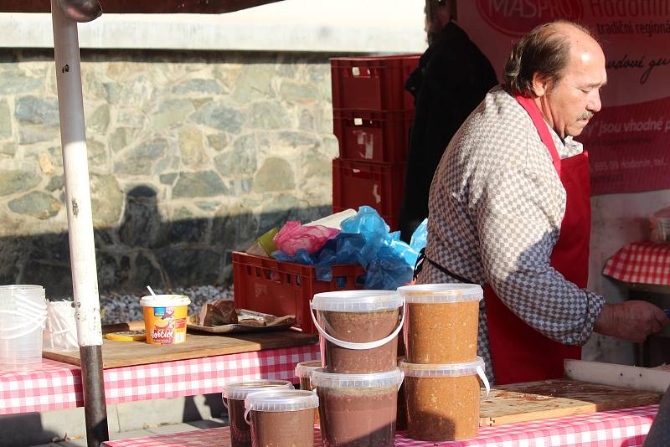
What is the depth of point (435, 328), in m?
4.17
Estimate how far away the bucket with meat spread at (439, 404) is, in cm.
417.6
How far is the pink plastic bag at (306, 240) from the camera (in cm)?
733.9
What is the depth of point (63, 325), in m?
6.39
